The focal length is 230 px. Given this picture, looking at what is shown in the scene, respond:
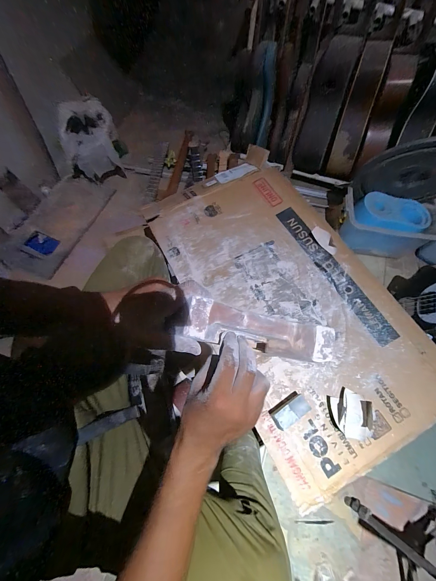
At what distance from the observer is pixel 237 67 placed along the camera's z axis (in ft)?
3.727

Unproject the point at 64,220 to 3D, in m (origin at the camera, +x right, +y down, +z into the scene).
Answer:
(-0.801, -0.365, 1.222)

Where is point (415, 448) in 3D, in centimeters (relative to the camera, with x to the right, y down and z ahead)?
(82.3, 65.6, 97.6)

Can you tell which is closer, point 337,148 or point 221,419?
point 221,419

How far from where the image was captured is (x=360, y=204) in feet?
3.649

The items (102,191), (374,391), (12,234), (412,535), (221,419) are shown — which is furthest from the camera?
(102,191)

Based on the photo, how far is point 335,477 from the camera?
0.529 m

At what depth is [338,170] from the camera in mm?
1261

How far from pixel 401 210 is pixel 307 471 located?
1149 millimetres

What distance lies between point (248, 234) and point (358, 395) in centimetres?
54.9

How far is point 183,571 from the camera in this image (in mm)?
255

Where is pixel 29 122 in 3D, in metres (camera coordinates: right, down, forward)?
(-0.914, -0.813, 1.136)

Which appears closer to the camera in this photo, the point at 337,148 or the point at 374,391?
the point at 374,391

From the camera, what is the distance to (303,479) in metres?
0.531

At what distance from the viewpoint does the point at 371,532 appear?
2.752 ft

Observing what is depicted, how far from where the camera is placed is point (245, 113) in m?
1.296

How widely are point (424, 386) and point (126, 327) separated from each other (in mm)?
730

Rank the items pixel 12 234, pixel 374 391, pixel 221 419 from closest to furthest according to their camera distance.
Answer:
pixel 221 419 → pixel 374 391 → pixel 12 234

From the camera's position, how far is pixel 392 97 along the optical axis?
98.3 cm

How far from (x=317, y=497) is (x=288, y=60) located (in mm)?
1603

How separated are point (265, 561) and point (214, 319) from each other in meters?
0.438

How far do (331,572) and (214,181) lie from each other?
141.8cm

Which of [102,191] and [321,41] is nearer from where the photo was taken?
[321,41]
